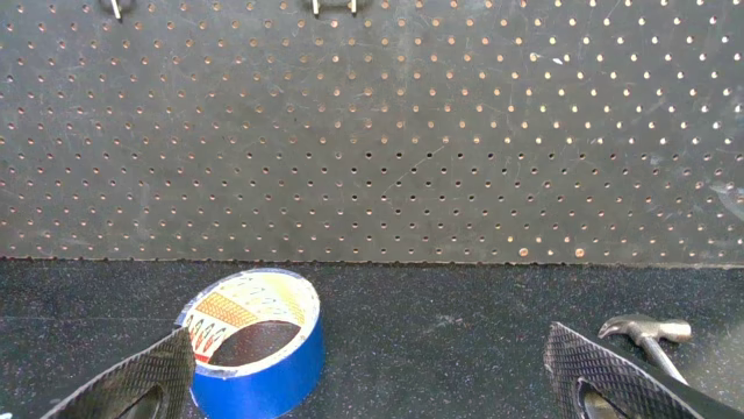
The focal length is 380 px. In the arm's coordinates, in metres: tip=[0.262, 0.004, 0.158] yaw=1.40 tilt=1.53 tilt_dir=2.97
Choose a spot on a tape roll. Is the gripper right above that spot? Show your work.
Tape roll: pixel (252, 338)
Spot straight below the gripper: below the picture
Error right in the picture ~ -0.093 m
Error up in the picture ~ 0.127 m
Picture right, in the arm's axes = (cos(yaw), sin(yaw)) = (cos(1.40), sin(1.40)) = (0.170, 0.985)
Picture up, in the arm's axes = (-sin(yaw), cos(yaw)) = (-0.985, 0.170)
Move = error right * picture right + error up * picture up = -0.093 * (0.170, 0.985) + 0.127 * (-0.985, 0.170) = (-0.141, -0.070) m
Goal = tip + move = (0.262, 0.004) + (-0.141, -0.070) = (0.121, -0.066) m
Length of the move = sqrt((-0.141)**2 + (-0.070)**2) = 0.157 m
Lined up (within 0.02 m)? 0.157 >= 0.02, so no
